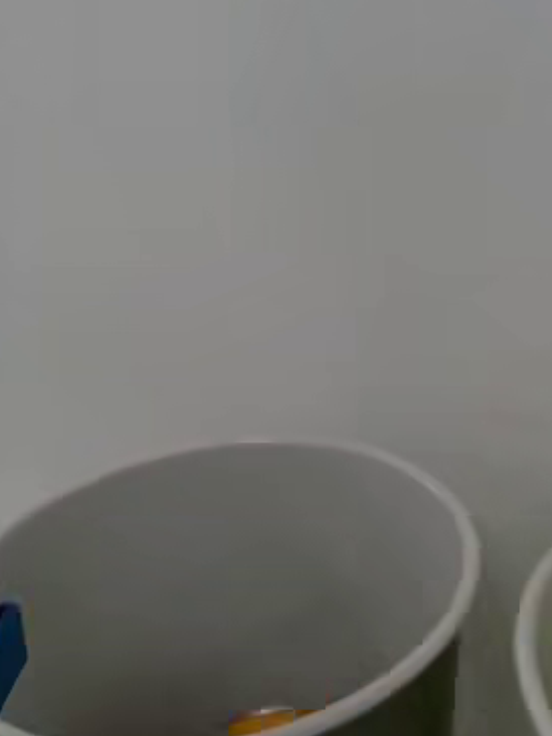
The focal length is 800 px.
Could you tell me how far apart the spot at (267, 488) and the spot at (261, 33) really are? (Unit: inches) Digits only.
8.7
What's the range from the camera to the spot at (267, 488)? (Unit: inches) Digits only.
15.9
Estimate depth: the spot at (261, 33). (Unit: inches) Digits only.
14.9
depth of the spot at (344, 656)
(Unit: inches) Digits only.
16.1
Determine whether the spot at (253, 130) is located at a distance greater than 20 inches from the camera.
no
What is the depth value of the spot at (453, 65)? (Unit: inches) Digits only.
12.8
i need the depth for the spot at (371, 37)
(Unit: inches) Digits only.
13.6
